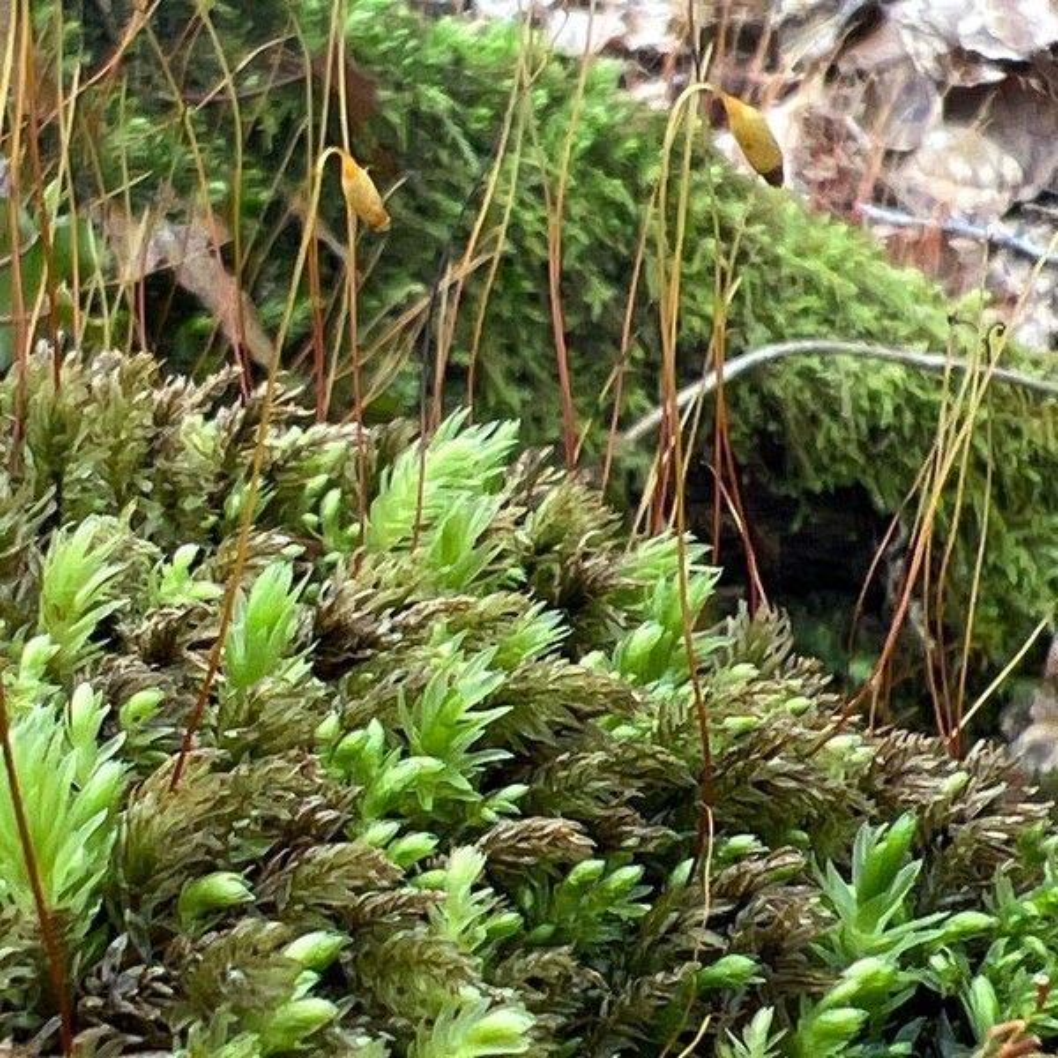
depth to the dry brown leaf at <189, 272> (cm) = 10.1
